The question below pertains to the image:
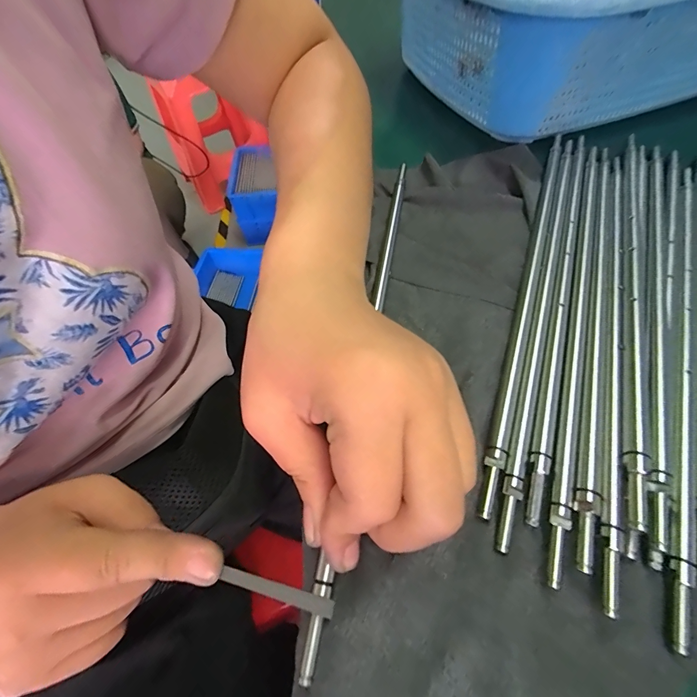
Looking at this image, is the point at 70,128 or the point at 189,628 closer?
the point at 70,128

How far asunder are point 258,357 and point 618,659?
0.152m

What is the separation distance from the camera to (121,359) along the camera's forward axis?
24.2 centimetres

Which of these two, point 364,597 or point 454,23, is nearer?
point 364,597

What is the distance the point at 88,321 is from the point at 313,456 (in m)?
0.148

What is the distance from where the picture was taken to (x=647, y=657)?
0.365 feet

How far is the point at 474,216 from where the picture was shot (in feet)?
0.754

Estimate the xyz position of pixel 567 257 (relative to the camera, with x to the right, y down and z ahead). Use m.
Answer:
(0.121, -0.050, 0.197)

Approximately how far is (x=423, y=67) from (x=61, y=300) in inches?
12.88

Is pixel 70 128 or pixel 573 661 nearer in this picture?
pixel 573 661

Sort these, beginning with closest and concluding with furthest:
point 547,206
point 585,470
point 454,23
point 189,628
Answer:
1. point 585,470
2. point 547,206
3. point 454,23
4. point 189,628

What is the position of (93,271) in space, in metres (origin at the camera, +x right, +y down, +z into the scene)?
(-0.127, -0.039, 0.177)

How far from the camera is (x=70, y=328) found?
0.183m

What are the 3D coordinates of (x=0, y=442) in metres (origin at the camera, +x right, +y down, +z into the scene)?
(-0.181, 0.049, 0.185)

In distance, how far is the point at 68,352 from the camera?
189mm

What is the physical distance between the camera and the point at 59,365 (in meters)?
0.189

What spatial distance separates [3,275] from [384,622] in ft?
0.674

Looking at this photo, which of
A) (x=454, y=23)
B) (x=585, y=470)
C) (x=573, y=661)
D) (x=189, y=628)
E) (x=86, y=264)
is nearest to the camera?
(x=573, y=661)

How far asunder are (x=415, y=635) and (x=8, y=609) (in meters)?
0.145

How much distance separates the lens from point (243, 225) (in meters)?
1.184

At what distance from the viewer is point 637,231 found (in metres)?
0.199

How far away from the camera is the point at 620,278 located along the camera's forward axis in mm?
184

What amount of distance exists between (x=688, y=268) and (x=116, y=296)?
304mm
